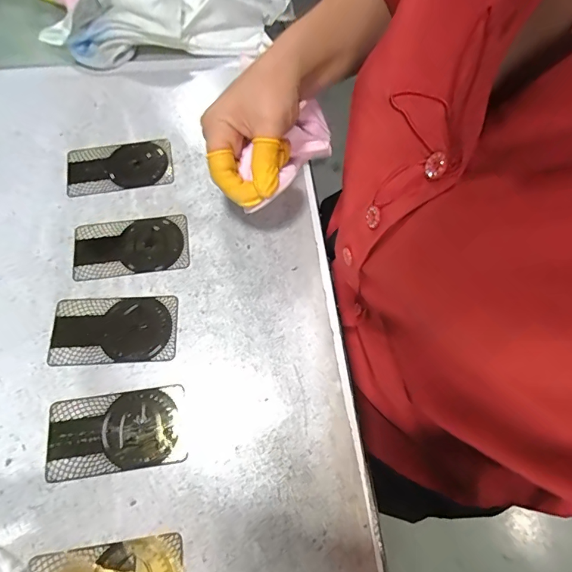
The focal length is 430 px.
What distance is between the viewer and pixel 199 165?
36.6 cm

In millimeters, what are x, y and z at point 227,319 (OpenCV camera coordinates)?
(-42, 24, 308)

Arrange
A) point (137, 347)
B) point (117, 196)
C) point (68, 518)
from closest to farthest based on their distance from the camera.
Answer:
point (68, 518) < point (137, 347) < point (117, 196)

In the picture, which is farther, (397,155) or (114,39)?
(114,39)

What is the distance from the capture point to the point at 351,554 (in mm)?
249

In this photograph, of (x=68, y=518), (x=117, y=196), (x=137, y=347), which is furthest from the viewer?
(x=117, y=196)

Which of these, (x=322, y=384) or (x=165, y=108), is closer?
(x=322, y=384)

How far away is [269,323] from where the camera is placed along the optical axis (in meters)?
0.308

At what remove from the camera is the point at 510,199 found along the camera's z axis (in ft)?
0.511

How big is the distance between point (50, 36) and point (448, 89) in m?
0.418

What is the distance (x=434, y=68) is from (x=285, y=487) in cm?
24.4

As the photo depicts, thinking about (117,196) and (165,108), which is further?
(165,108)

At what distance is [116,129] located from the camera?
0.383 m

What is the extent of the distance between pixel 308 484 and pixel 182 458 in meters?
0.081

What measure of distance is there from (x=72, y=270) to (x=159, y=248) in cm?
6.6

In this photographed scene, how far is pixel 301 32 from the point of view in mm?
317

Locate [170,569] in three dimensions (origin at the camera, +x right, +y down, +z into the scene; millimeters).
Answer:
(-66, 162, 244)

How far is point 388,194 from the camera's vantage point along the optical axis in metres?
0.223

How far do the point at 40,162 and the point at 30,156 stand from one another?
0.011 m

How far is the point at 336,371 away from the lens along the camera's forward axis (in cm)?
29.4

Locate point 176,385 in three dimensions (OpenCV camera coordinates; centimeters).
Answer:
(-7.4, 6.7, 28.8)

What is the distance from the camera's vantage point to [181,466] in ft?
0.877

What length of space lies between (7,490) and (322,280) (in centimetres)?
24.3
